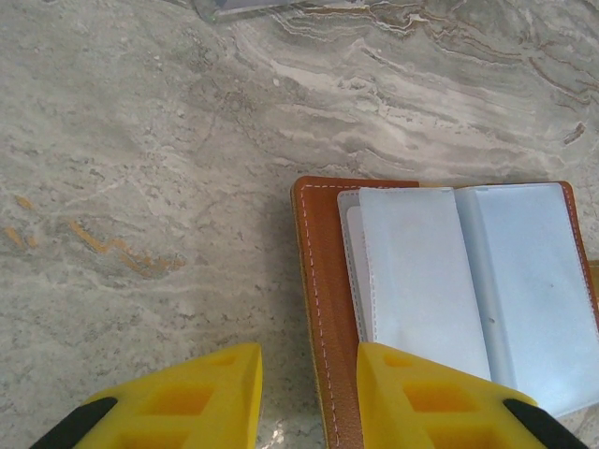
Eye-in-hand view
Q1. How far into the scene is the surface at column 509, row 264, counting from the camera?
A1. Estimated at 14.7 cm.

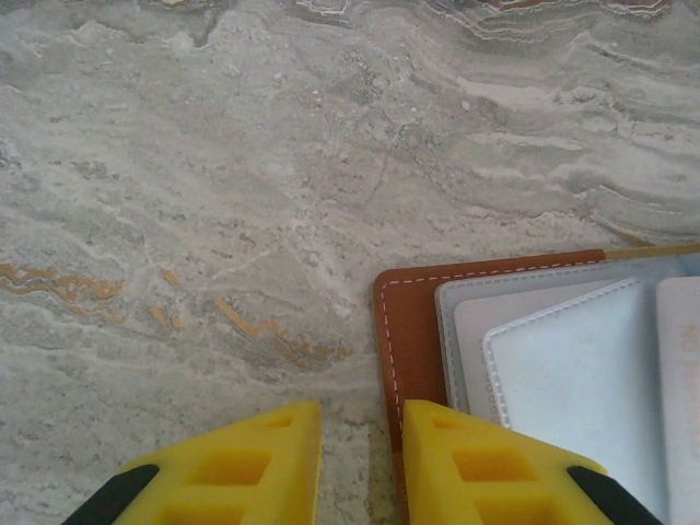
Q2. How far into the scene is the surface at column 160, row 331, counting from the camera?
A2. Estimated at 9.6 cm.

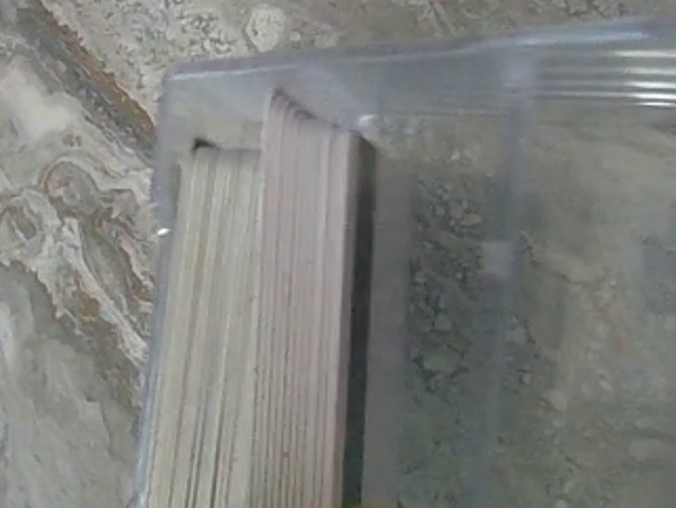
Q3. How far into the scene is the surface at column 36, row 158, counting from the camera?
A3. Estimated at 22.2 cm.

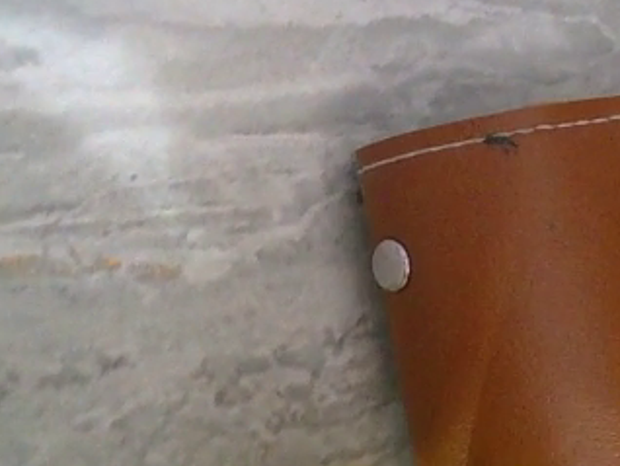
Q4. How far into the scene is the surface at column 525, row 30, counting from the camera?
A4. Estimated at 12.6 cm.

